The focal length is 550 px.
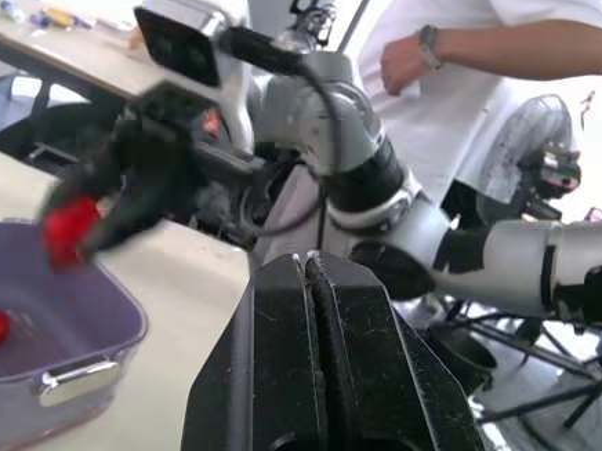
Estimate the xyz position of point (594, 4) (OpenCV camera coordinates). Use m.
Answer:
(0.432, -0.327, 0.838)

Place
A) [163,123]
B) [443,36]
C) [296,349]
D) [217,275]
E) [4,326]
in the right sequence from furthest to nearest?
1. [443,36]
2. [217,275]
3. [4,326]
4. [163,123]
5. [296,349]

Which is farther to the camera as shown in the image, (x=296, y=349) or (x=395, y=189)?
(x=395, y=189)

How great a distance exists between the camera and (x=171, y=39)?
0.823 ft

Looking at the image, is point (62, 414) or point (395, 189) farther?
point (395, 189)

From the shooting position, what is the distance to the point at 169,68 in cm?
27.4

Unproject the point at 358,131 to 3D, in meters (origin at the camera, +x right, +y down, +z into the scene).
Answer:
(0.037, -0.062, 0.364)

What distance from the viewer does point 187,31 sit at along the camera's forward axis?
0.241 meters

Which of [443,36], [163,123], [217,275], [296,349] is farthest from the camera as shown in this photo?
[443,36]

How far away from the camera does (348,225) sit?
404 millimetres

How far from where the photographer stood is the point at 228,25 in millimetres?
250

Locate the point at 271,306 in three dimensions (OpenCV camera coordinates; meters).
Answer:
(-0.004, 0.011, 0.073)

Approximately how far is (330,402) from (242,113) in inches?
9.62

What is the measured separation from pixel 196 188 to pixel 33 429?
17.1 cm

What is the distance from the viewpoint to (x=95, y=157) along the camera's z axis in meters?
0.282

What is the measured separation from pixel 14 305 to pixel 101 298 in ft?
0.259

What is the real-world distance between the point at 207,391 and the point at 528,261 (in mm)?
342

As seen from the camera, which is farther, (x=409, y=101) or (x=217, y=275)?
(x=409, y=101)

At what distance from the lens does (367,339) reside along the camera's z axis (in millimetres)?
67

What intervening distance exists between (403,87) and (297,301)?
0.882 metres

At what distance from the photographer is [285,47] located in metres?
0.272

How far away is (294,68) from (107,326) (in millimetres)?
220

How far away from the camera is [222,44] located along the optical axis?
0.253m
